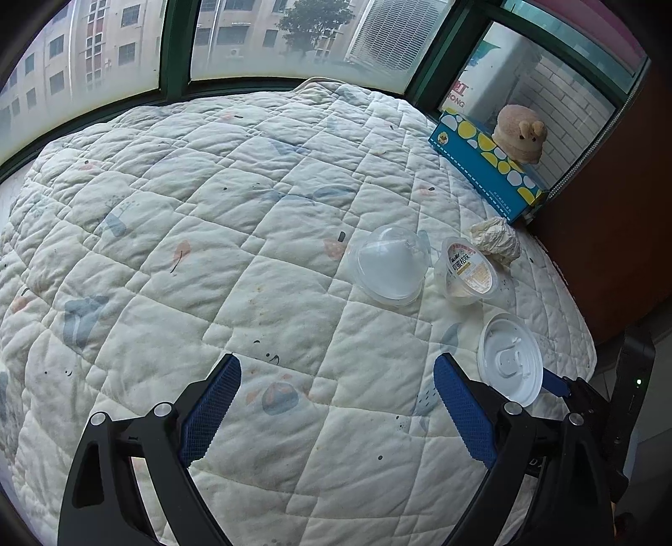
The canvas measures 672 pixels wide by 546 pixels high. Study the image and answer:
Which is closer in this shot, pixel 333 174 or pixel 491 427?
pixel 491 427

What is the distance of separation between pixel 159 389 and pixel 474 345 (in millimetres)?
255

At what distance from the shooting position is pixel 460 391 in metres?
0.085

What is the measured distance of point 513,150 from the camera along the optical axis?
0.290 metres

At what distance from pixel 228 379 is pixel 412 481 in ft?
0.470

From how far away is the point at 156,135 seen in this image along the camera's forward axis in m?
0.231

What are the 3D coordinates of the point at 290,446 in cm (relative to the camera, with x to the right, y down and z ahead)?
(-2.7, 9.6, 13.2)

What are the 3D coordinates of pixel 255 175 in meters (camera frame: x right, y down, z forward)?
(-0.081, -0.112, 0.239)

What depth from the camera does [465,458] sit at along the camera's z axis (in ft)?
0.501

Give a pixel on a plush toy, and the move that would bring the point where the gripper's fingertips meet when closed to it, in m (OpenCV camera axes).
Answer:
(519, 135), offset (0.266, -0.253, 0.124)

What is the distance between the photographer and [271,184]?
0.782 ft

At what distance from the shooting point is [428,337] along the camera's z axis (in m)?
0.202

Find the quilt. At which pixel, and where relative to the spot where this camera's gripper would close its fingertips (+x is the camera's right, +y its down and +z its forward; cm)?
[210,210], offset (-10.8, -10.0, 7.0)

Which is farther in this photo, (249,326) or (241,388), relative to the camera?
(249,326)

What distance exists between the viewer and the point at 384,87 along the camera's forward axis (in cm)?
52.8

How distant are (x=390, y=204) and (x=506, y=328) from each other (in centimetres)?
19.0

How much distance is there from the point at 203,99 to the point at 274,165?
0.236m

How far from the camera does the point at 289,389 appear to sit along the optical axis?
0.150 meters

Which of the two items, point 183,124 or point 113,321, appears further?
point 183,124
